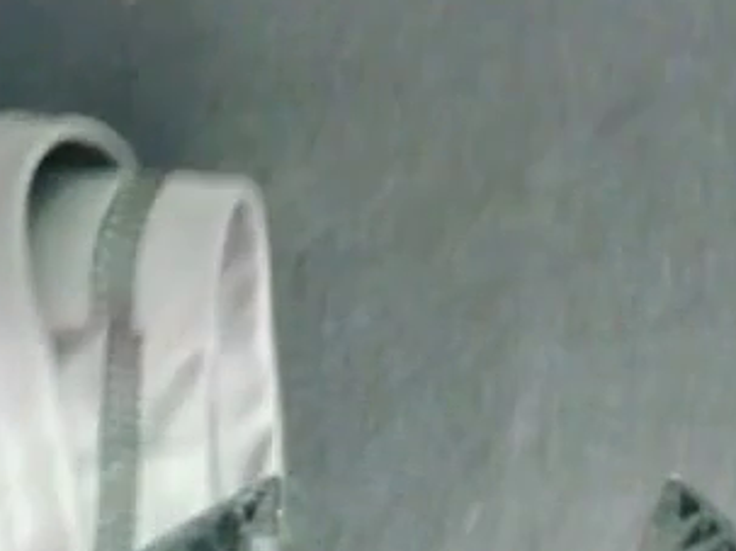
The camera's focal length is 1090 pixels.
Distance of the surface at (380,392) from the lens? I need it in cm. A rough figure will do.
about 21 cm
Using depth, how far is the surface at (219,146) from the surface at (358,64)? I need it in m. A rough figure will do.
about 0.03 m
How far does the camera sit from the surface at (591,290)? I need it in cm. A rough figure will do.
about 21 cm
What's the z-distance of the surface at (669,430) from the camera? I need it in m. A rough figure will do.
about 0.21 m
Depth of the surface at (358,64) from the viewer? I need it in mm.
about 208 mm
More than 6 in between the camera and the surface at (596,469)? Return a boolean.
true
